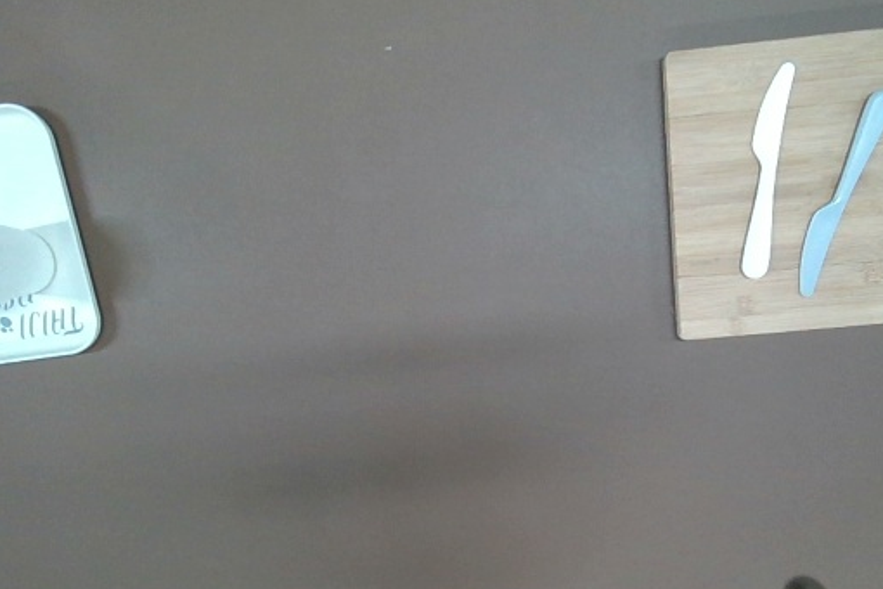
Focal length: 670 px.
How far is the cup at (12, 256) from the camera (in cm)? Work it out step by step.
Actual size ≈ 6.2 cm
Edge pixels: (12, 227), (12, 298)
Size in pixels = 298 − 227 = 71 px
Depth = focal length × actual size ÷ size in pixels = 670 × 6.2 ÷ 71 = 58.5 cm
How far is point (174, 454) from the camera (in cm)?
63.9
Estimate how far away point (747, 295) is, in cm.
58.0
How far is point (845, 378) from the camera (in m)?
0.600
